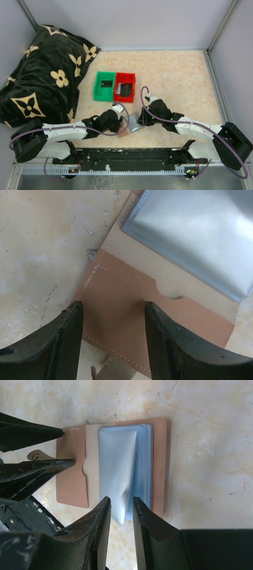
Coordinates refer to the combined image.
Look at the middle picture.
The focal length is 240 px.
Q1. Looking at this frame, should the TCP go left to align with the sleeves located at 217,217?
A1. No.

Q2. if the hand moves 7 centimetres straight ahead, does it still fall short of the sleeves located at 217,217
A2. No.

